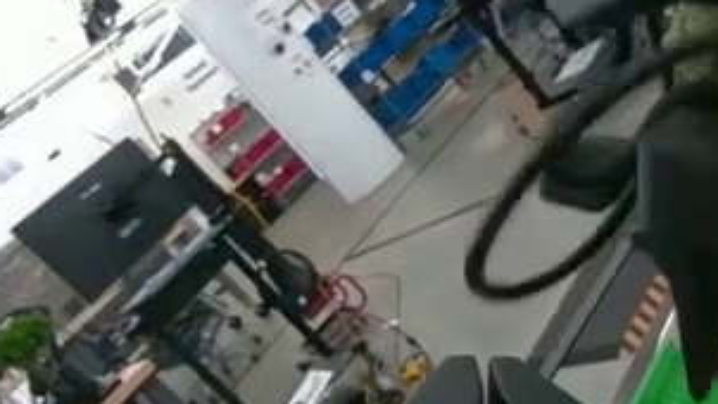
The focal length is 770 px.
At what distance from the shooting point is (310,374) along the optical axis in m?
3.559

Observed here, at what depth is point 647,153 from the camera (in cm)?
24.5

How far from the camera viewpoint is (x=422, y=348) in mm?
3136

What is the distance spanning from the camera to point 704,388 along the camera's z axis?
12.33 inches

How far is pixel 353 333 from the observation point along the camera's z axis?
12.168 ft
